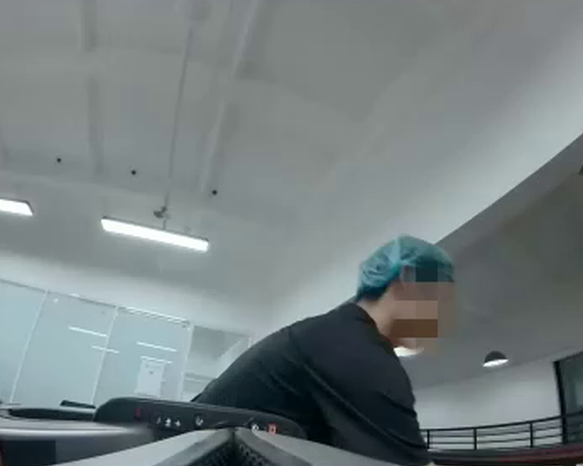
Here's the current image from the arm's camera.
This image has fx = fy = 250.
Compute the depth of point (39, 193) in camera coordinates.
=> ~10.1 feet
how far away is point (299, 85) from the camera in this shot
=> ~8.9 feet
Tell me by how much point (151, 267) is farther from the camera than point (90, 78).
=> ~5.3 feet
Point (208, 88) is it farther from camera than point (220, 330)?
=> no
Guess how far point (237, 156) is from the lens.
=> ~10.9 feet
